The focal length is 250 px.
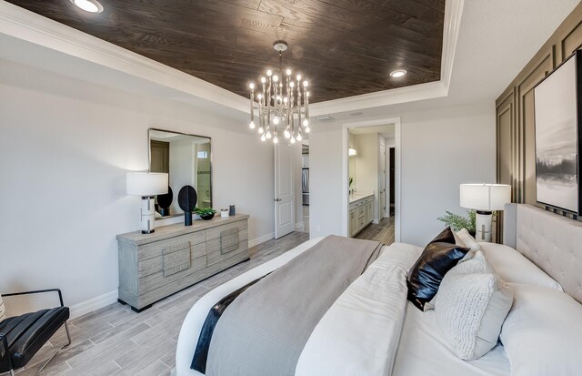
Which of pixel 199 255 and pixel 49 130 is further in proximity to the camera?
pixel 199 255

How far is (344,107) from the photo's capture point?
3889 mm

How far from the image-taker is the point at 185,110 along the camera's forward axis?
354cm

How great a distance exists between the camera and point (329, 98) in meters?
3.82

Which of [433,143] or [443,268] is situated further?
[433,143]

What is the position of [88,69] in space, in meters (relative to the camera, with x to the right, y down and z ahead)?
(-1.87, -1.09, 2.32)

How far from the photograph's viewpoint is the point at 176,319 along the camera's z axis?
2.46m

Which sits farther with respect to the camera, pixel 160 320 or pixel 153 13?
pixel 160 320

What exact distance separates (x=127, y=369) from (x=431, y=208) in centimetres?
398

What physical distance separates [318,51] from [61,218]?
295 centimetres

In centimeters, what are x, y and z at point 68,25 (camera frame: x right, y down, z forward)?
(-174, -127, 197)

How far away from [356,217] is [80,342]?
4.42 m

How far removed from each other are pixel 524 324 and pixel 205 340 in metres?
1.51

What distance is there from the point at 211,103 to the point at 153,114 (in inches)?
29.0

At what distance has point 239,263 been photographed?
12.8 feet

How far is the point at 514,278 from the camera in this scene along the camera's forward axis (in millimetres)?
1502

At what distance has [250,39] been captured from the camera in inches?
85.0

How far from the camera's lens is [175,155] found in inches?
135

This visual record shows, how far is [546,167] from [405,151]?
91.0 inches

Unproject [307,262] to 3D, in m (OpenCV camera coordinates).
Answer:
(0.14, 0.62, 2.09)

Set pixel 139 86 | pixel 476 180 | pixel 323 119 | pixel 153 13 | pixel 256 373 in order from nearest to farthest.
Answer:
pixel 256 373 → pixel 153 13 → pixel 139 86 → pixel 476 180 → pixel 323 119

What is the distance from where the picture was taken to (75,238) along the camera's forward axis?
2529 millimetres

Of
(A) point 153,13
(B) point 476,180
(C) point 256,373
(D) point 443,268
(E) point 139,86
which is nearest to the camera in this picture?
(C) point 256,373
